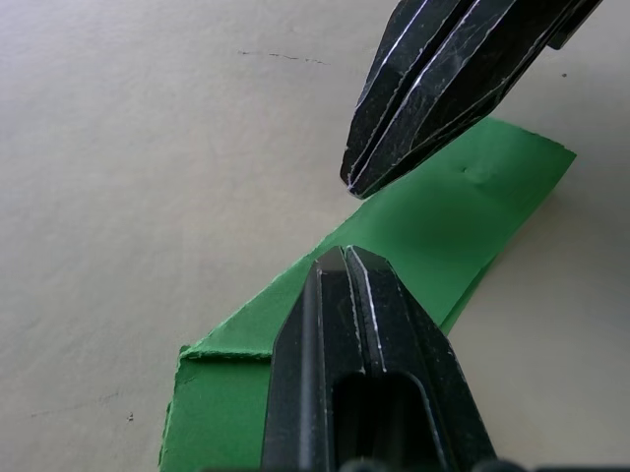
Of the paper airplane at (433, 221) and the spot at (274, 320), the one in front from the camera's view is the spot at (274, 320).
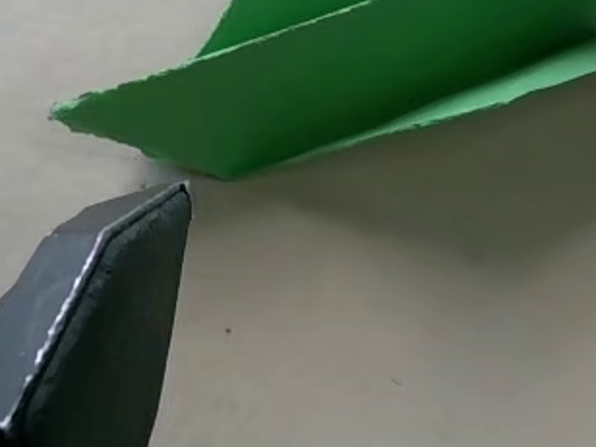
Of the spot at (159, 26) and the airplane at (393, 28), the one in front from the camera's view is the airplane at (393, 28).
